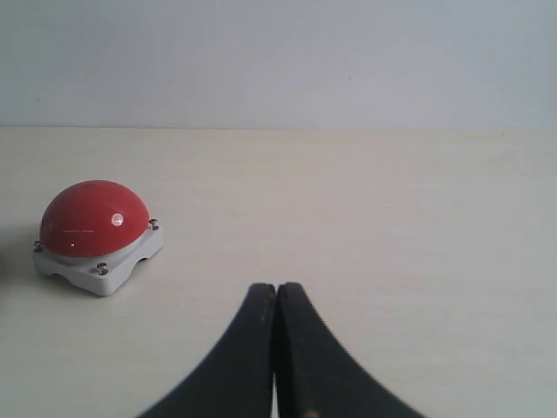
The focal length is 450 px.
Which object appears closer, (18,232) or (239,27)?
(18,232)

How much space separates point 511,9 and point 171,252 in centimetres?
50.2

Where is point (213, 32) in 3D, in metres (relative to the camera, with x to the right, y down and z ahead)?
(-0.085, -0.232, 0.586)

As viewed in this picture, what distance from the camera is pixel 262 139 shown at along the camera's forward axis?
638 mm

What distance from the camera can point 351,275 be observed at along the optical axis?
404mm

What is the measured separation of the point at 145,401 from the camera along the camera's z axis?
303mm

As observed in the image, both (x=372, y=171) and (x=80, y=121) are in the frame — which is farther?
(x=80, y=121)

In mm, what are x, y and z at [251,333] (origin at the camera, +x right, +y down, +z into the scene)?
(-5, 25, 91)

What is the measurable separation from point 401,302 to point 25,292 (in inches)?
12.41

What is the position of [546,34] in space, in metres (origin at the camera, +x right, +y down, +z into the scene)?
(0.341, -0.223, 0.575)

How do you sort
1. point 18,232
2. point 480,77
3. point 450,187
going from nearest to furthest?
point 18,232
point 450,187
point 480,77

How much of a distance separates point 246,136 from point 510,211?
1.152 ft

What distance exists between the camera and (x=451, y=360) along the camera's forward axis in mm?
331

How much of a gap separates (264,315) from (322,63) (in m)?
0.557

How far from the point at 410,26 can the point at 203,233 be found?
37.4cm

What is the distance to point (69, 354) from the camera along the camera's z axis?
333 mm

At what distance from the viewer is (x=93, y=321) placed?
1.180ft

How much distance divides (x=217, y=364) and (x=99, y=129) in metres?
0.653

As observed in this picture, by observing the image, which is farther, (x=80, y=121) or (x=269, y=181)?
(x=80, y=121)

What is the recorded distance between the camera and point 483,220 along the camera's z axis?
47.5 cm

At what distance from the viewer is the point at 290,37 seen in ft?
1.927

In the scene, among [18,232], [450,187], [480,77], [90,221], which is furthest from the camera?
[480,77]

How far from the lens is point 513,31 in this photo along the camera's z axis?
57.4cm
